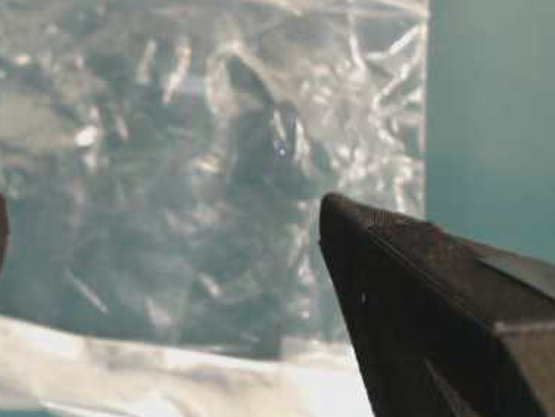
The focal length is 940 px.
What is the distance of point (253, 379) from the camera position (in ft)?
1.091

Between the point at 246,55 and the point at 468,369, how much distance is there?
30.3 centimetres

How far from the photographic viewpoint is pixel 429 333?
108 mm

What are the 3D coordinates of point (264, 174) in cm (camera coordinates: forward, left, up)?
(36.6, 0.5, 1.3)

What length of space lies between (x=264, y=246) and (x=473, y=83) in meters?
0.122

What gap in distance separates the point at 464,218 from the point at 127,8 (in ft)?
0.531

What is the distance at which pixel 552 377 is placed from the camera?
8.2cm

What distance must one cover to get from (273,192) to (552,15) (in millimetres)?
163

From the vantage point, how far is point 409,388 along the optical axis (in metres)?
0.133

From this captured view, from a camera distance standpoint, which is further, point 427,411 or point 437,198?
point 437,198

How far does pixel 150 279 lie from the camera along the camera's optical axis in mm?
340

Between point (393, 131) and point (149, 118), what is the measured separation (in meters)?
0.100

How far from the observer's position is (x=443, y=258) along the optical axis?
0.374 ft

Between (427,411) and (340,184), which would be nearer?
(427,411)

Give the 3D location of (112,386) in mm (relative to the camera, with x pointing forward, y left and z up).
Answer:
(321, 57, -61)

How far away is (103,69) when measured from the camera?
1.215 ft

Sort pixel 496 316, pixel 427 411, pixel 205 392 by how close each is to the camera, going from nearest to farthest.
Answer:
pixel 496 316 < pixel 427 411 < pixel 205 392

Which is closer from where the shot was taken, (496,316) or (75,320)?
(496,316)

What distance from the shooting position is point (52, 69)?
0.366 m

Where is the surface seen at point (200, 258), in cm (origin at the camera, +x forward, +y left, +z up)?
(34.7, 2.8, -1.9)

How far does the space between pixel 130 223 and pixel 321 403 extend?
9.5 centimetres

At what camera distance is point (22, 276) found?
0.330 m

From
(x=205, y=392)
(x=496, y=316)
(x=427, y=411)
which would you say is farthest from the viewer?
(x=205, y=392)
